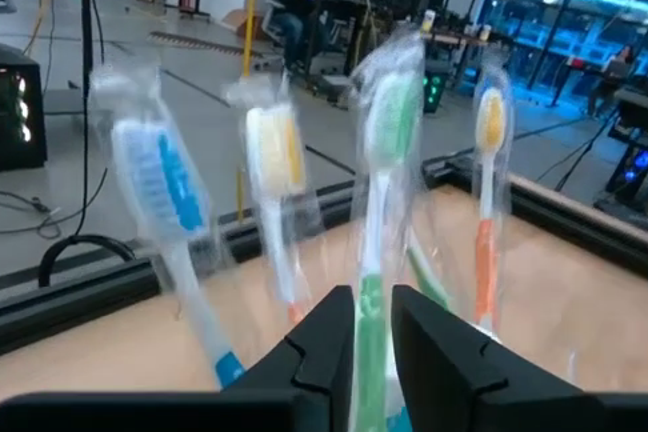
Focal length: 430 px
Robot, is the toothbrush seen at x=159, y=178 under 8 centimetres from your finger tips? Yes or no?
Yes.

